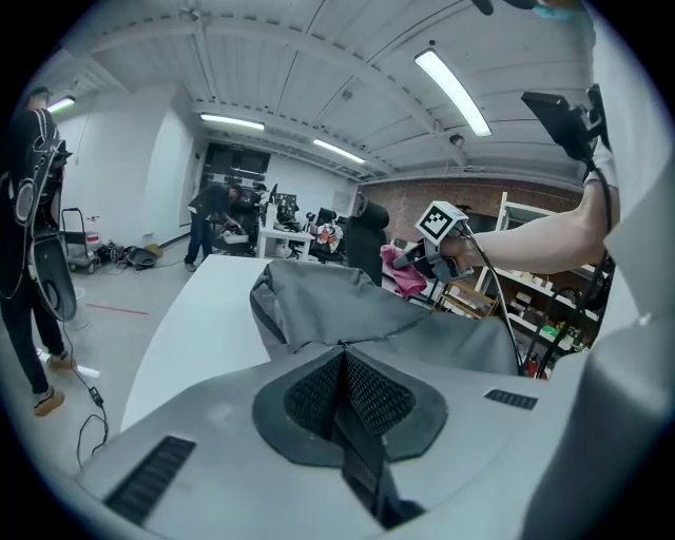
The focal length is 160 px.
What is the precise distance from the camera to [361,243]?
865 mm

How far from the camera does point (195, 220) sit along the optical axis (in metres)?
1.545

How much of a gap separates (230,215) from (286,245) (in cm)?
109.3

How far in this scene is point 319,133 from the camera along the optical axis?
276.0 cm

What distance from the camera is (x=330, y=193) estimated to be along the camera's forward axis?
4.678 meters

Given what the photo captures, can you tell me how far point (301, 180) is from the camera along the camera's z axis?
424.8 cm

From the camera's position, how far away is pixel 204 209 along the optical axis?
63.44 inches

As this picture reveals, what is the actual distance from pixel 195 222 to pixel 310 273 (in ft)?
7.309

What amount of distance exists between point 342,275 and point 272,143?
4862mm

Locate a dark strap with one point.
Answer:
(358, 465)

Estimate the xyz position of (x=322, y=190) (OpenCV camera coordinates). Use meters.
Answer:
(-0.591, -2.417, 4.553)

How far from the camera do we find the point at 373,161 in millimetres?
3558

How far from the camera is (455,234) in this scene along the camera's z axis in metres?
0.285

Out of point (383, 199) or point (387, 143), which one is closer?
point (387, 143)

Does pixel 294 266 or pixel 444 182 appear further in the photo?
pixel 444 182

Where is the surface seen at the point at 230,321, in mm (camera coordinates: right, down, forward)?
(-207, 96, 255)

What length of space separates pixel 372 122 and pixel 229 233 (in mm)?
2903

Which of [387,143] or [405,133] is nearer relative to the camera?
[405,133]
